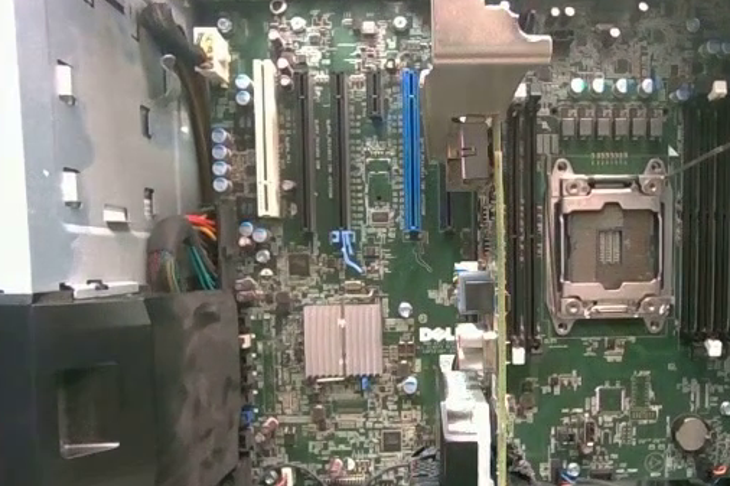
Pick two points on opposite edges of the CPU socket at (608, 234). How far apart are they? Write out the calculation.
True span ≈ 8.4 cm
Opposite edges: (608, 175), (608, 317)
Span in the image = 317 - 175 = 142 px
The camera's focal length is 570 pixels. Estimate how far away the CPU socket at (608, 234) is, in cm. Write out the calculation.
Distance = focal length × true span / span in the image = 570 × 8.4 / 142 = 33.7 cm
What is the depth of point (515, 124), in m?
0.327
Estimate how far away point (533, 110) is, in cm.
32.4
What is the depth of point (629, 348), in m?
0.341
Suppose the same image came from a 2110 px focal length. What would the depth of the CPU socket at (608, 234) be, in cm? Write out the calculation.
Distance = focal length × true span / span in the image = 2110 × 8.4 / 142 = 124.8 cm
